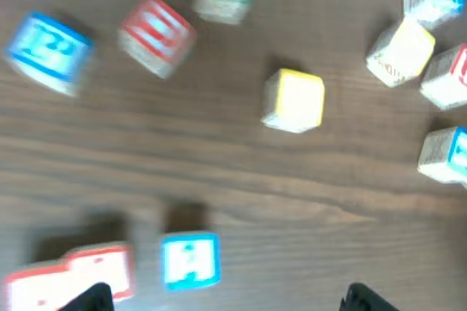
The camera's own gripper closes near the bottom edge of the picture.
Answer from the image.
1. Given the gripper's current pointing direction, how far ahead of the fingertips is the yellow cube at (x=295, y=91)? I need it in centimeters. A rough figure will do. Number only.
17
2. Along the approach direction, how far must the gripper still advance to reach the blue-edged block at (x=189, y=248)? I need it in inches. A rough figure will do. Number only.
4
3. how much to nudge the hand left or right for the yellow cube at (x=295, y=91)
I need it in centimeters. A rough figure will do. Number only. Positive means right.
+5
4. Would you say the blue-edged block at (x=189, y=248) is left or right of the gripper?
left
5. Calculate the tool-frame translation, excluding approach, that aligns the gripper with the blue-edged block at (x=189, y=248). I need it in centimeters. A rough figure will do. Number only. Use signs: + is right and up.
-2, -7
